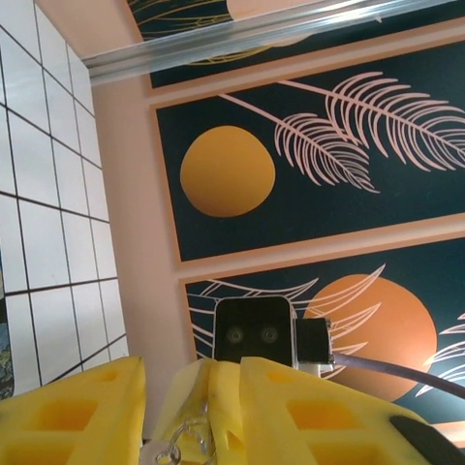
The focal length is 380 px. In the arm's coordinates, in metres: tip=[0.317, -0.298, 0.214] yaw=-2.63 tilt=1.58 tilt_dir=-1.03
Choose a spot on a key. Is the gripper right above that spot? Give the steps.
Key: pixel (187, 441)
Going straight down, the gripper lands: left of the picture
Gap right in the picture ≈ 0.025 m
Gap up in the picture ≈ 0.001 m
Picture right, in the arm's axes = (cos(yaw), sin(yaw)) = (cos(-2.63), sin(-2.63)) = (-0.872, -0.490)
Picture up, in the arm's axes = (-sin(yaw), cos(yaw)) = (0.490, -0.872)
Move = gap right × picture right + gap up × picture up = 0.025 × (-0.872, -0.490) + 0.001 × (0.490, -0.872) = (-0.021, -0.013) m
Goal = tip + move = (0.317, -0.298) + (-0.021, -0.013) = (0.296, -0.311) m
Length of the move = √((-0.021)² + (-0.013)²) = 0.025 m
Lined up (within 0.02 m)? 0.025 ≥ 0.02, so no
